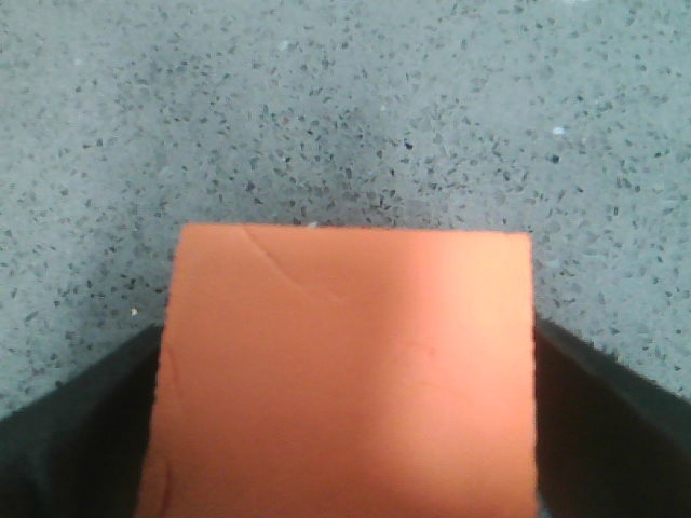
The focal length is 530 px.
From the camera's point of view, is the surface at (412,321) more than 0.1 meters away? nope
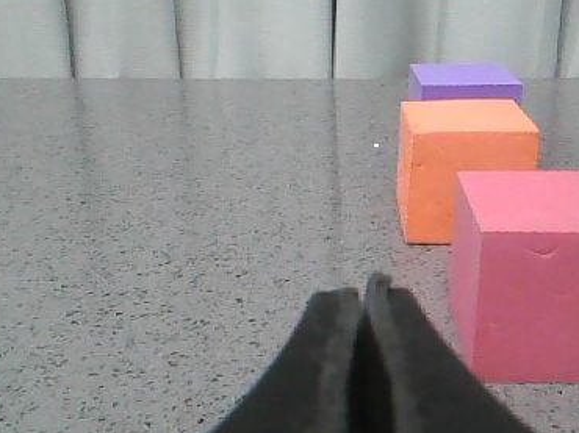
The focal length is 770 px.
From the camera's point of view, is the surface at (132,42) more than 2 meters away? nope
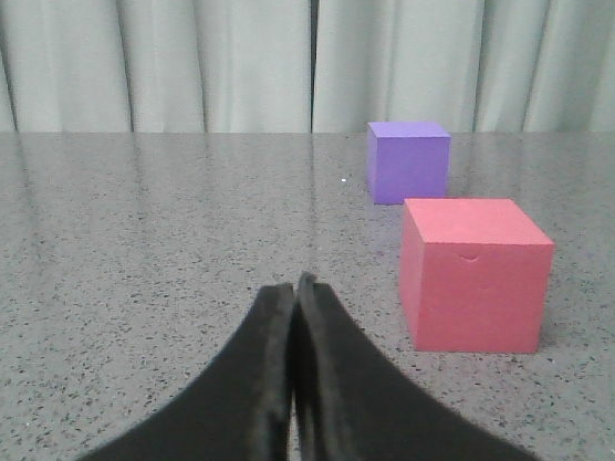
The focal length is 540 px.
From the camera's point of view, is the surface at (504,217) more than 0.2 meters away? yep
